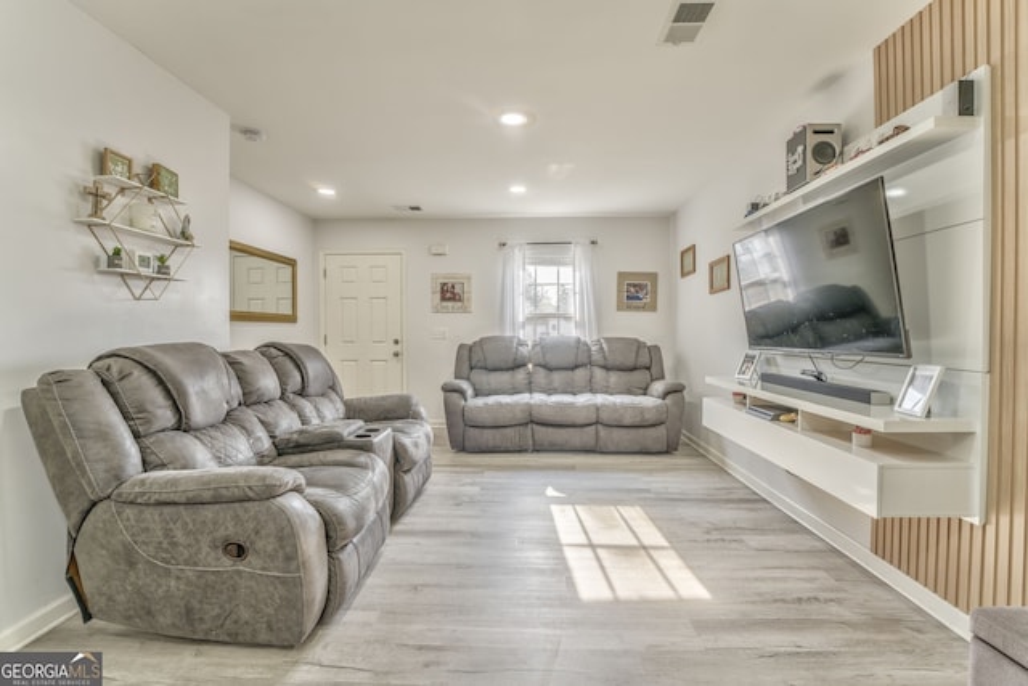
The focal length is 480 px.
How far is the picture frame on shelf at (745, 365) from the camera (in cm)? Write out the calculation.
Endpoints: (748, 349), (745, 384)
True size ~ 21.6 cm
Size in pixels = sqrt((748 - 745)**2 + (384 - 349)**2) = 35 px
Depth = focal length * true size / size in pixels = 480 * 21.6 / 35 = 296.2 cm
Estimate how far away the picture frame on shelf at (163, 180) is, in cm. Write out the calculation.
Endpoints: (147, 170), (179, 183)
True size ~ 16.2 cm
Size in pixels = sqrt((179 - 147)**2 + (183 - 170)**2) = 35 px
Depth = focal length * true size / size in pixels = 480 * 16.2 / 35 = 222.2 cm
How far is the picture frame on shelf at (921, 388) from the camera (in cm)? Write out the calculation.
Endpoints: (927, 364), (909, 416)
True size ~ 19.5 cm
Size in pixels = sqrt((927 - 909)**2 + (416 - 364)**2) = 55 px
Depth = focal length * true size / size in pixels = 480 * 19.5 / 55 = 170.2 cm
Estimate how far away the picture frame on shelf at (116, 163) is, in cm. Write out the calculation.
Endpoints: (100, 163), (133, 163)
True size ~ 13.9 cm
Size in pixels = 133 - 100 = 33 px
Depth = focal length * true size / size in pixels = 480 * 13.9 / 33 = 202.2 cm
